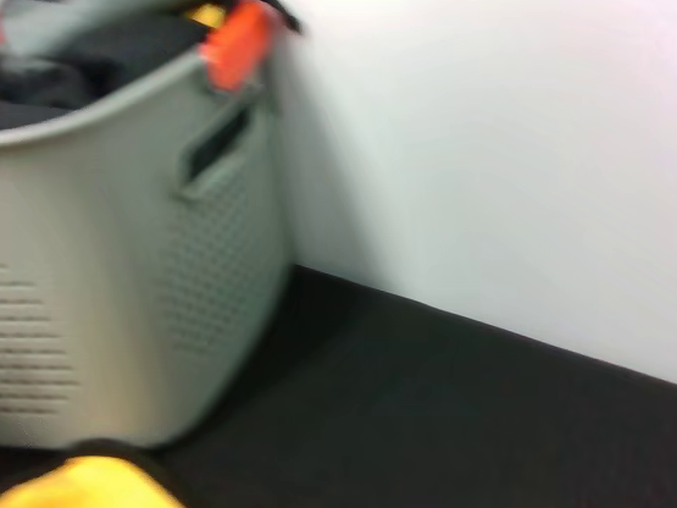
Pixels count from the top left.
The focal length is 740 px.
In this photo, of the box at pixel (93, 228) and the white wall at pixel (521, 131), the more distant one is the white wall.
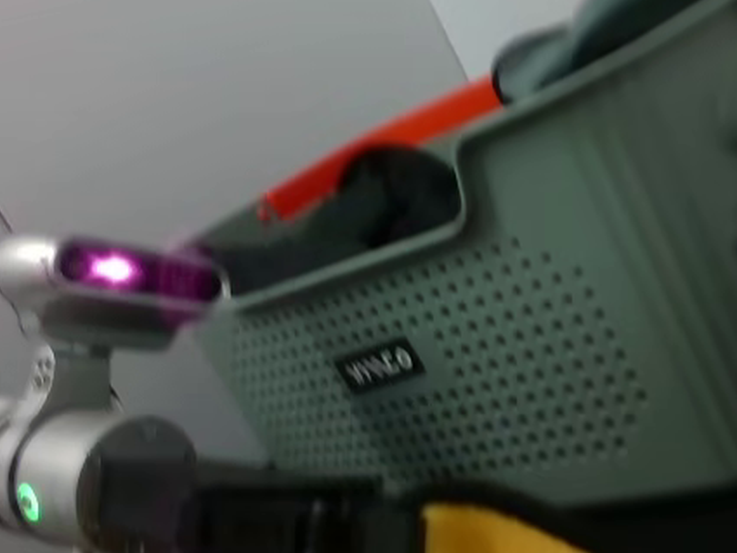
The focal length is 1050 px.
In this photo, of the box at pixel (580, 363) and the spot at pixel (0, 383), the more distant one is the spot at pixel (0, 383).
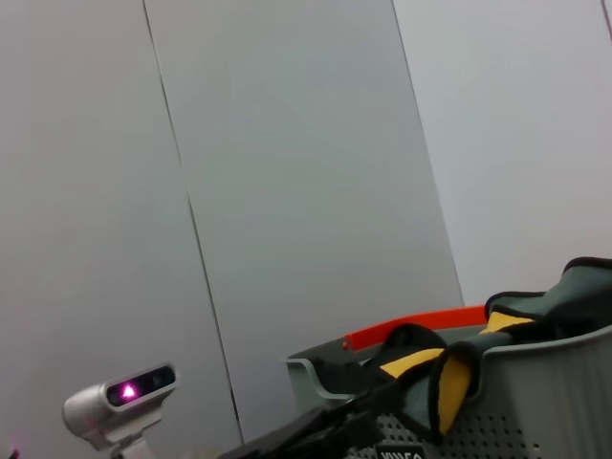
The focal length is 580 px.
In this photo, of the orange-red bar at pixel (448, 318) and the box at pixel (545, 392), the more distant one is the orange-red bar.
